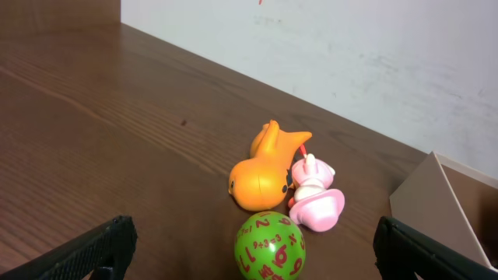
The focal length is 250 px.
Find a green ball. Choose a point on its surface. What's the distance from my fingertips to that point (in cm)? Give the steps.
Where the fingertips would meet: pixel (248, 230), depth ≈ 9.5 cm
Green ball: pixel (270, 252), depth ≈ 21.0 cm
Ahead = object depth − fingertip depth = 21.0 − 9.5 = 11.5 cm
Right of the fingertips ≈ 1.7 cm
Down from the fingertips ≈ 5.9 cm
Straight-line distance = √(ahead² + right² + down²) = √(11.5² + 1.7² + 5.9²) = 13.0 cm
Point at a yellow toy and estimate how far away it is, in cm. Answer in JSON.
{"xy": [258, 187], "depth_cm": 27.3}
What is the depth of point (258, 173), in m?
0.28
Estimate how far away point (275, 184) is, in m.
0.28
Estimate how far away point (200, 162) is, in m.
0.35
